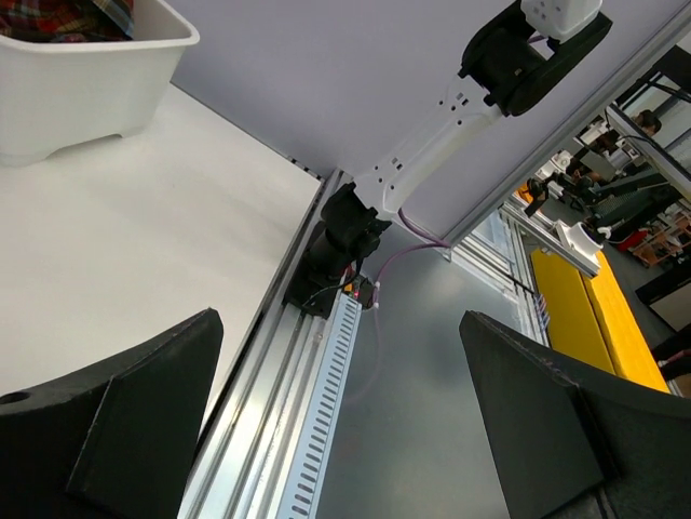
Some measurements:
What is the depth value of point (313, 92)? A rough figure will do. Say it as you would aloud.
eight hundred nine millimetres
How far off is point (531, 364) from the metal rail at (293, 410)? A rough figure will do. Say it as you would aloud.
four hundred twenty-nine millimetres
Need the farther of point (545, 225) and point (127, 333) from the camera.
point (545, 225)
